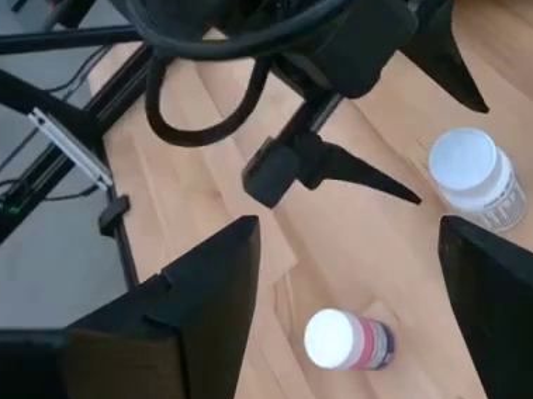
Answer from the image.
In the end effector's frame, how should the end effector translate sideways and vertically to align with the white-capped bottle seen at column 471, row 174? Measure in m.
Right: 0.088 meters, down: 0.055 meters
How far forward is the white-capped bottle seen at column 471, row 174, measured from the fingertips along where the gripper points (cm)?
16.5 centimeters
